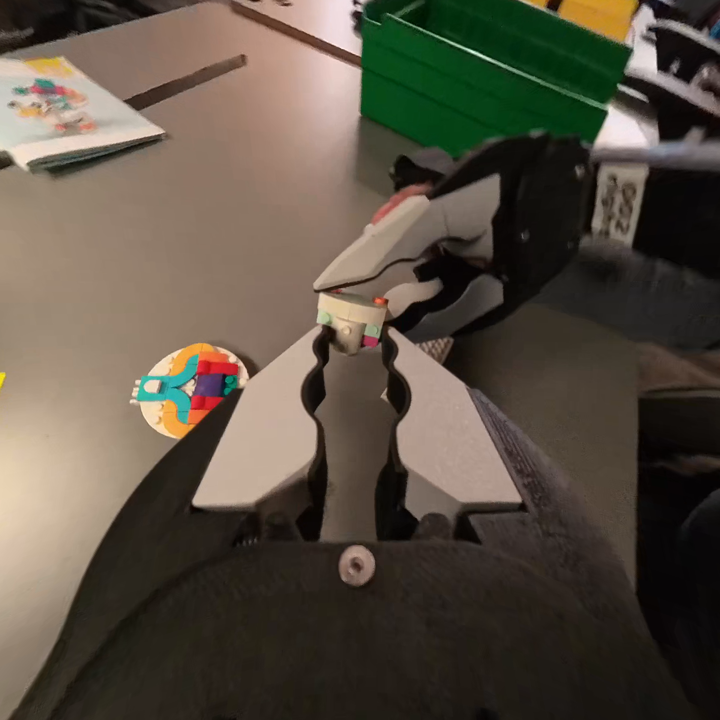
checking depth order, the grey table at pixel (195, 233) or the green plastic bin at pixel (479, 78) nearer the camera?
Looks like the grey table.

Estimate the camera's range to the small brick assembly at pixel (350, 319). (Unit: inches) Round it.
The small brick assembly at pixel (350, 319) sits about 5 in away.

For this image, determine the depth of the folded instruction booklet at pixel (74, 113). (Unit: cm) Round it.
30 cm.

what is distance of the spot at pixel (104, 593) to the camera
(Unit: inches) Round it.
The camera is 2 in from the spot at pixel (104, 593).

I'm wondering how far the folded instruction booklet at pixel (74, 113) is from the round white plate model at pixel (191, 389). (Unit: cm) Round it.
Just about 33 cm.

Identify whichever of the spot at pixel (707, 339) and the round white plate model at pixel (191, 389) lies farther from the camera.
The more distant is the spot at pixel (707, 339).

